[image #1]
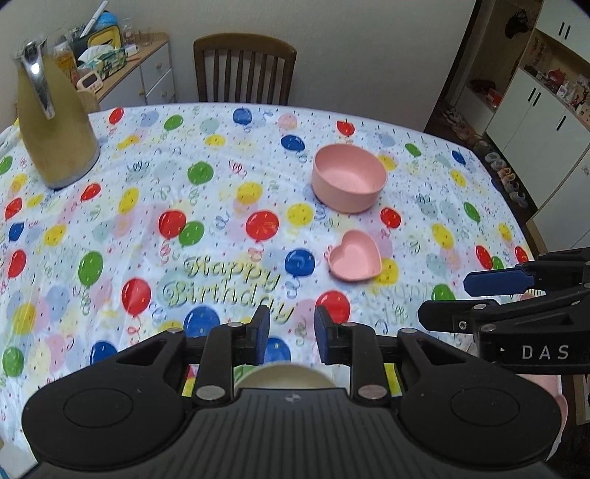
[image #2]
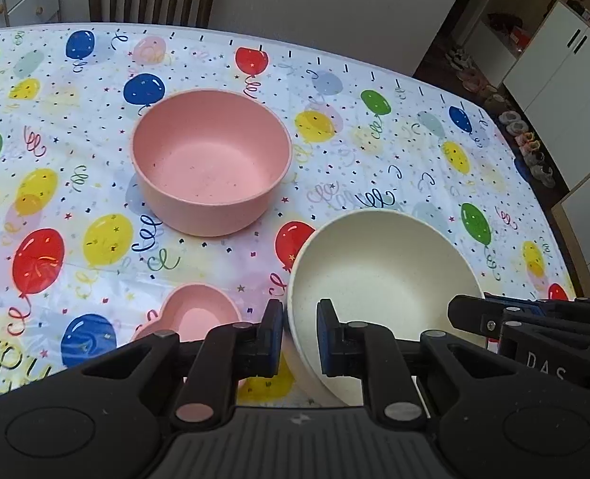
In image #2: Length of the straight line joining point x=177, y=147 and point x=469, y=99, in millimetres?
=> 2354
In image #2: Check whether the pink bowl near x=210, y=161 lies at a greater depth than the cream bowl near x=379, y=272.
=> yes
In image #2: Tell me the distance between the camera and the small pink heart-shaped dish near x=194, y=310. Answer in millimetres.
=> 219
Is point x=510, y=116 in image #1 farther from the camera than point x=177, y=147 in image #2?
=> yes
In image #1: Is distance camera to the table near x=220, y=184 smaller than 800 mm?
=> yes
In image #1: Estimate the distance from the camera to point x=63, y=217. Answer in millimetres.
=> 329
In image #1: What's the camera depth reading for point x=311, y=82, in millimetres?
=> 1085
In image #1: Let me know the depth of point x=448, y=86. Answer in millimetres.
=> 2372
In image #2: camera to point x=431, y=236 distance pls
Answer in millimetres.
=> 192
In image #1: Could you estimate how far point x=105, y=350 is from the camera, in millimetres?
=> 242
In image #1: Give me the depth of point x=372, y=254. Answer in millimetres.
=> 351
